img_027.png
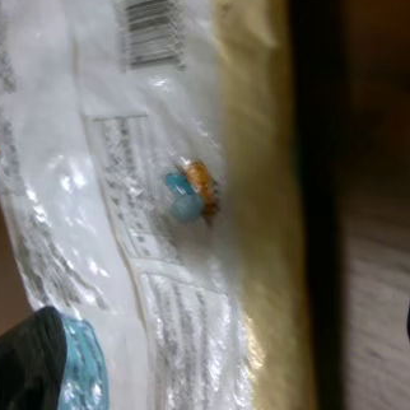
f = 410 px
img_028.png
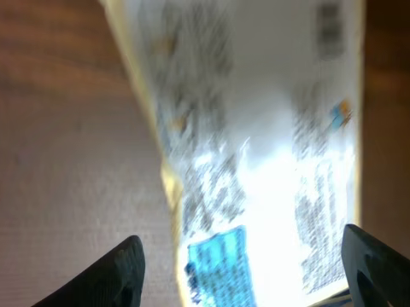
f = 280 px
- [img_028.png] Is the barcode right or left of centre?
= right
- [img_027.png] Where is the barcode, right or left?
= left
